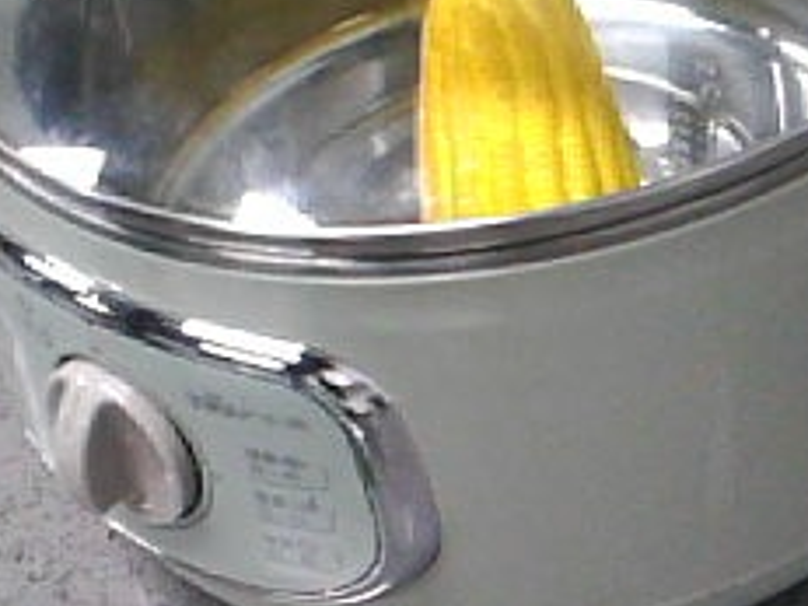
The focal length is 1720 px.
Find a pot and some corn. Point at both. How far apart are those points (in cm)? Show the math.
Pot: at (519, 348), depth ≈ 30.8 cm
Corn: at (526, 78), depth ≈ 40.1 cm
Gap across the image ≈ 6.6 cm
Depth gap = 40.1 − 30.8 = 9.3 cm
Distance = √(gap across the image² + depth gap²) = √(6.6² + 9.3²) = 11.4 cm
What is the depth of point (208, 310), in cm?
32.0
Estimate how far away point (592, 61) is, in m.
0.41
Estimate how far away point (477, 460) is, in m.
0.33
